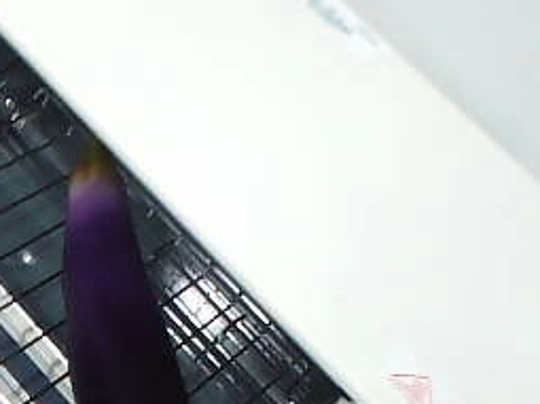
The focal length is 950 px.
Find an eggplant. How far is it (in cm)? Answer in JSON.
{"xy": [123, 358], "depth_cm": 16.8}
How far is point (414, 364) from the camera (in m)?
0.38
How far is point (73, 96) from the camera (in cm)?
40.0
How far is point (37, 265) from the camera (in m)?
0.55
